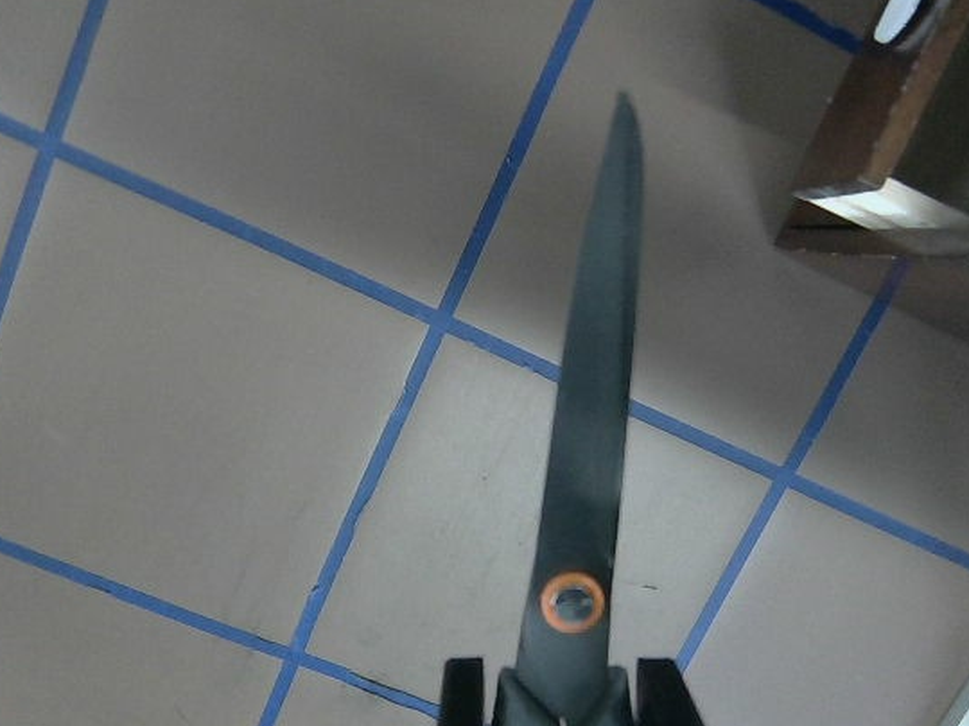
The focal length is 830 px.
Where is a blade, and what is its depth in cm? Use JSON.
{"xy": [558, 660], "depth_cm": 14.2}
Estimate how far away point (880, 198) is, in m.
0.333
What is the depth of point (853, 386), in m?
0.514
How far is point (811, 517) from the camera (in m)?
0.534
